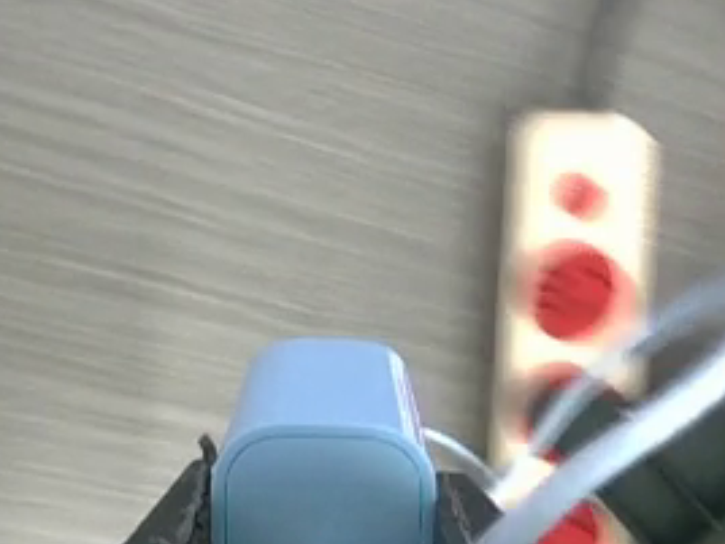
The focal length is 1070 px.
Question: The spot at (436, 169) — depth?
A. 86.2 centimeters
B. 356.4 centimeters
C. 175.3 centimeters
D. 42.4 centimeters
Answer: D.

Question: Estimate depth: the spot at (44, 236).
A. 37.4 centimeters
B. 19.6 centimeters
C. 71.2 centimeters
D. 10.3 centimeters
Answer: A.

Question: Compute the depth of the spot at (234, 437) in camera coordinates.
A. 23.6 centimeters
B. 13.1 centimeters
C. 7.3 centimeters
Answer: B.

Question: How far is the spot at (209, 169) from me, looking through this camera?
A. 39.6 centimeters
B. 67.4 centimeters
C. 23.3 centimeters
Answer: A.

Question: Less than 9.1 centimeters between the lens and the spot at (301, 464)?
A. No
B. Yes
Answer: A.

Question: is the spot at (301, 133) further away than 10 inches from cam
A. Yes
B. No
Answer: A.

